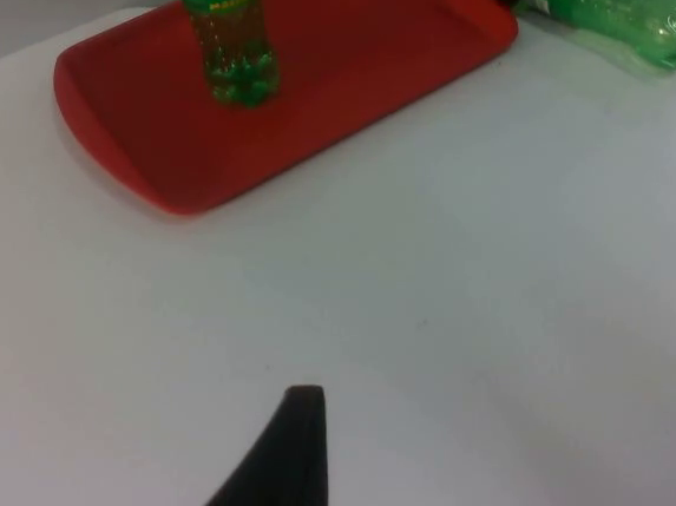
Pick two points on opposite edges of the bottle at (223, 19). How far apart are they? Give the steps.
True span: about 5.4 cm
Edge pixels: (193, 26), (262, 12)
Span in pixels = sqrt((262 - 193)^2 + (26 - 12)^2) = 70 px
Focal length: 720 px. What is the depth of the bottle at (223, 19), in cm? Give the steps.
Distance from the camera = focal length * true span / span in pixels = 720 * 5.4 / 70 = 55.5 cm
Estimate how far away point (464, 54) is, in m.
0.625
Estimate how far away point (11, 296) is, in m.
0.507
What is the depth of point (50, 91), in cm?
65.4
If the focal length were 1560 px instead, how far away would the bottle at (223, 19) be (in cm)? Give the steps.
Distance from the camera = focal length * true span / span in pixels = 1560 * 5.4 / 70 = 120.3 cm
